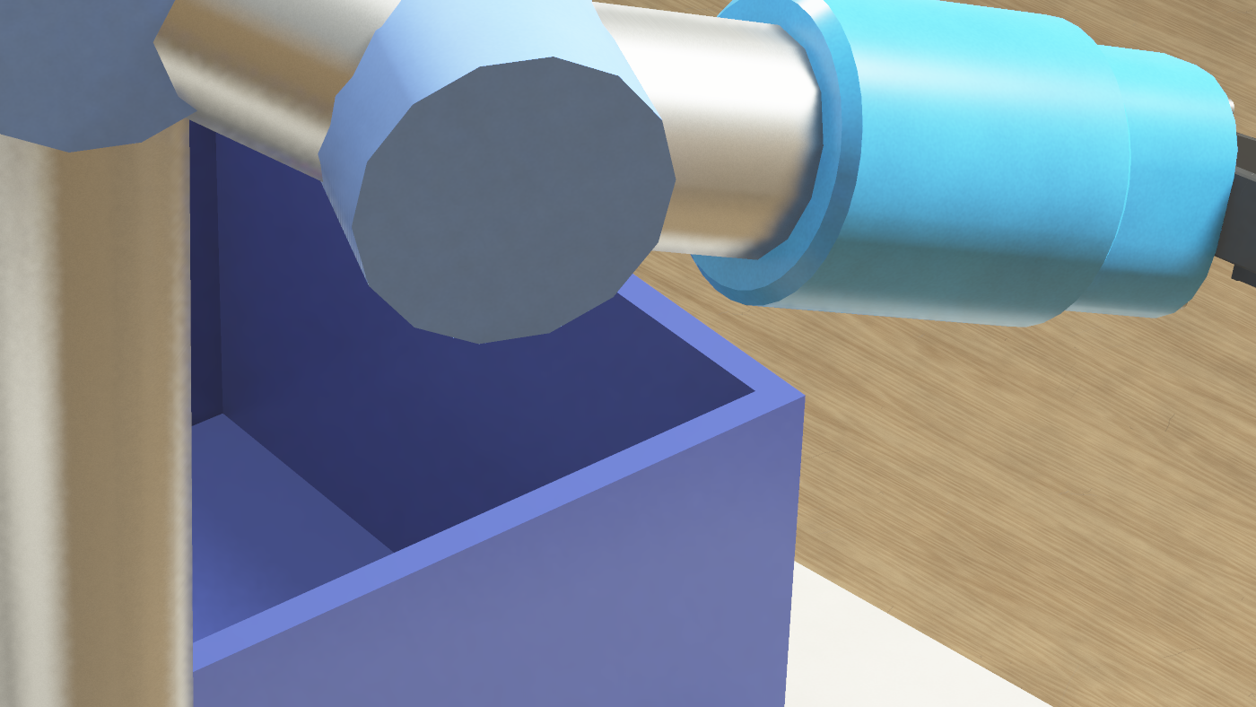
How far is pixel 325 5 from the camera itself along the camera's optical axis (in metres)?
0.845

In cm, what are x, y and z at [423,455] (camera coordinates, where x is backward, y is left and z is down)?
(-144.2, 6.8, 3.4)

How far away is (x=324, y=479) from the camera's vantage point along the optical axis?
4.930 ft

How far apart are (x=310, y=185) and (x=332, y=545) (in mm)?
129

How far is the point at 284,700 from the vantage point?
118.8cm

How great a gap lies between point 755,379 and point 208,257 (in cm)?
29.3

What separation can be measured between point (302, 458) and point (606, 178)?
0.676 meters

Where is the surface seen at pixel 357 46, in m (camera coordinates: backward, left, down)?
(-0.845, 0.052, -0.060)

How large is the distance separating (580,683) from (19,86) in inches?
18.17

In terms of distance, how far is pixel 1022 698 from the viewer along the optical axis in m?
1.436

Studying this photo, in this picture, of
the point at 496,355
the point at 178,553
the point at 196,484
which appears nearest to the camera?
the point at 178,553

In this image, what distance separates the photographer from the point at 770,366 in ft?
10.361

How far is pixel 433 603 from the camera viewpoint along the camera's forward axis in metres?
1.210

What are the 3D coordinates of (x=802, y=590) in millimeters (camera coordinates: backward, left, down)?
(-1480, -59, 81)

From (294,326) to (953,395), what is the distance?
169.0 centimetres

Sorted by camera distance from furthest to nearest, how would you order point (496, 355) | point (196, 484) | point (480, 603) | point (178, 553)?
point (196, 484)
point (496, 355)
point (480, 603)
point (178, 553)

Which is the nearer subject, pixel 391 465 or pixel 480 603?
pixel 480 603

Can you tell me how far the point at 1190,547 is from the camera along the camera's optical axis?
299.3cm

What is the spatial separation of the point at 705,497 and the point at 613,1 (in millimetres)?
2346

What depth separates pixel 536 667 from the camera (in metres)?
1.252

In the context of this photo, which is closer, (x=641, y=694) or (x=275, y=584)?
(x=641, y=694)

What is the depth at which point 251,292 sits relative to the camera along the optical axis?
1498 mm

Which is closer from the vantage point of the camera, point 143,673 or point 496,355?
point 143,673
